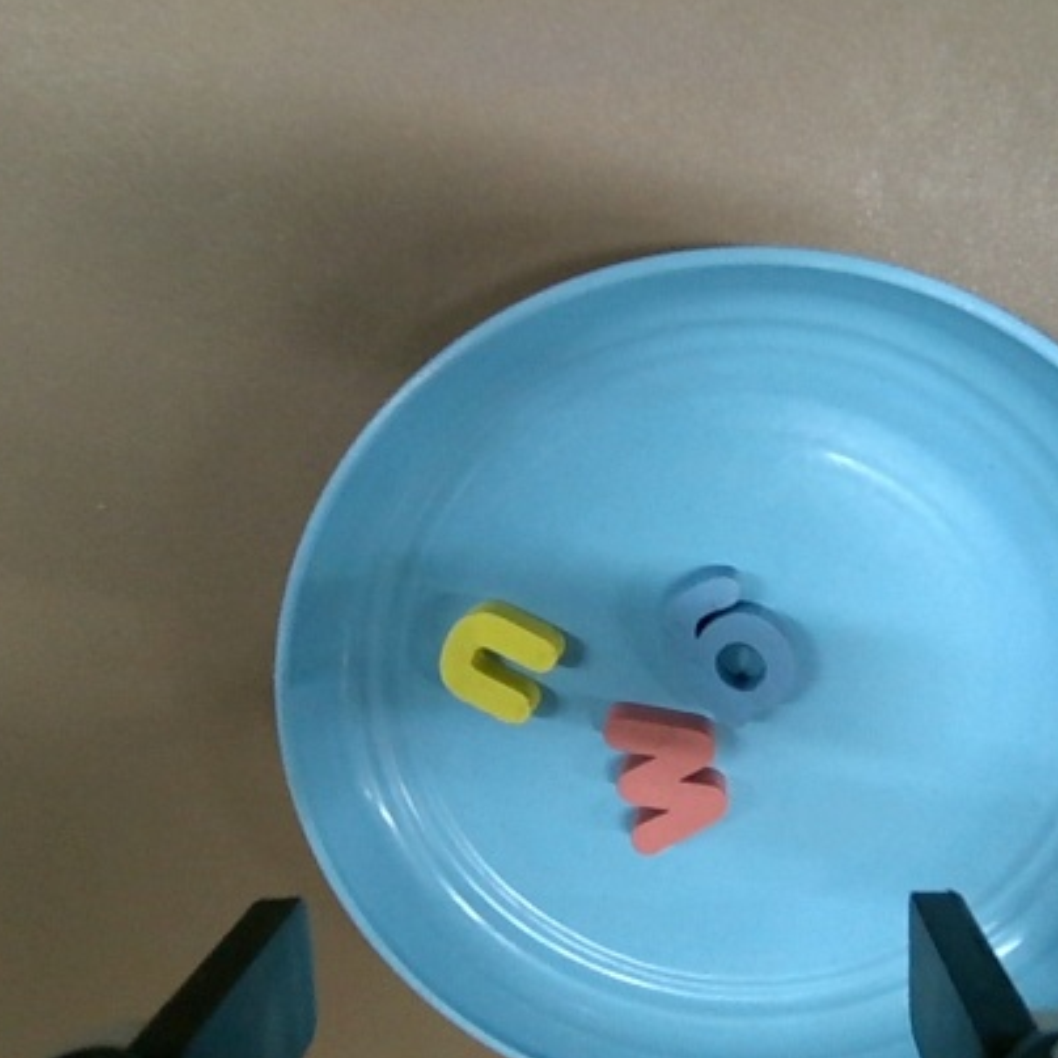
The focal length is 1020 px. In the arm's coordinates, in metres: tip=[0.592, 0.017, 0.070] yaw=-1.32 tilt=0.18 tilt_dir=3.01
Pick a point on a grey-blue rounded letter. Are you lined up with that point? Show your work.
Grey-blue rounded letter: pixel (734, 642)
Going straight down, the gripper lands at: (646, 724)
Offset right in the picture ~ 0.019 m
Offset up in the picture ~ 0.019 m
Picture right, in the arm's axes = (cos(yaw), sin(yaw)) = (cos(-1.32), sin(-1.32)) = (0.248, -0.969)
Picture up, in the arm's axes = (-sin(yaw), cos(yaw)) = (0.969, 0.248)
Move = offset right * picture right + offset up * picture up = 0.019 * (0.248, -0.969) + 0.019 * (0.969, 0.248) = (0.023, -0.014) m
Goal = tip + move = (0.592, 0.017) + (0.023, -0.014) = (0.615, 0.003) m
Distance to move = sqrt(0.023**2 + (-0.014)**2) = 0.027 m
Lined up (within 0.02 m)? 0.027 >= 0.02, so no
